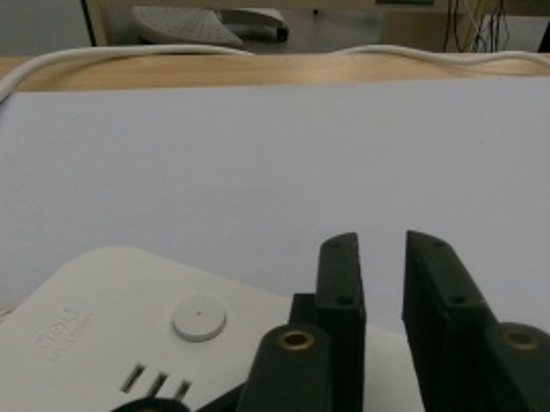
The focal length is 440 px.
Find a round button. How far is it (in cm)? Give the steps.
Pixel: (200, 313)
Edge pixels: (174, 319), (225, 319)
Apparent size = 225 - 174 = 51 px
True size ≈ 1.4 cm
Distance from the camera = focal length × true size / apparent size = 440 × 1.4 / 51 = 12.1 cm
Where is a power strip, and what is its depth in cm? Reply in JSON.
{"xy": [137, 327], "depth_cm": 11.9}
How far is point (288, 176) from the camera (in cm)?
22.9
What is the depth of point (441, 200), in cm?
23.3
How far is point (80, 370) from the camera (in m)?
0.11
